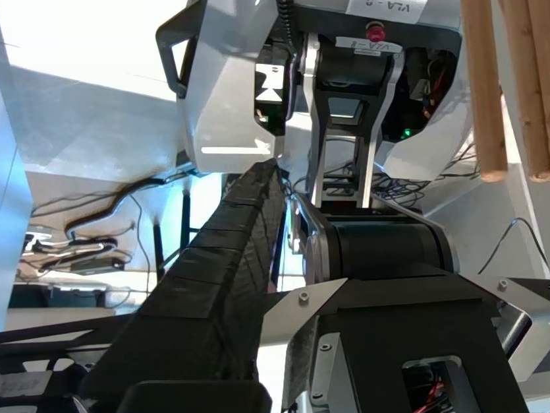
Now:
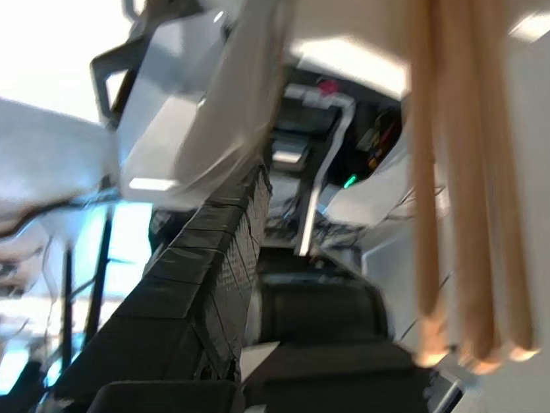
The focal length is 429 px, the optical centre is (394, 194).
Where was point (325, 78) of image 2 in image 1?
[373, 22]
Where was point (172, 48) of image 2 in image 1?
[226, 9]
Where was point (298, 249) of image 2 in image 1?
[361, 202]
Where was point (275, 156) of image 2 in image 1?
[331, 114]
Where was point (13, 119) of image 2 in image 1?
[98, 103]
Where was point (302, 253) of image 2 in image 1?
[364, 205]
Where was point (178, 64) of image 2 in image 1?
[233, 25]
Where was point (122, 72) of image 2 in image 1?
[185, 40]
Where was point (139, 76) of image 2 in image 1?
[200, 42]
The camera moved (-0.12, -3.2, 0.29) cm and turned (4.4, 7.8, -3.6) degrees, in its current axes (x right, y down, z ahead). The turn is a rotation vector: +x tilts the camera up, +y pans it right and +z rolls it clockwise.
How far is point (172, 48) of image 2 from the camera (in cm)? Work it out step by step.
Match in image 1: (226, 9)
Lens distortion: small
With the camera's turn undone = (226, 9) rotated by (-4.4, -7.8, 3.6) degrees = (173, 24)
Parallax in y = 24 − 48 = -24 px
Pixels from centre = 24 − 194 = -170 px
Depth = (focal length × move down − pixels from centre × move ahead) / parallax = (429 × (-3.2) − (-170) × 0.29) / (-24) = (-1372.8 − (-49.3)) / (-24) = -1323.5 / (-24) = 55.1 cm
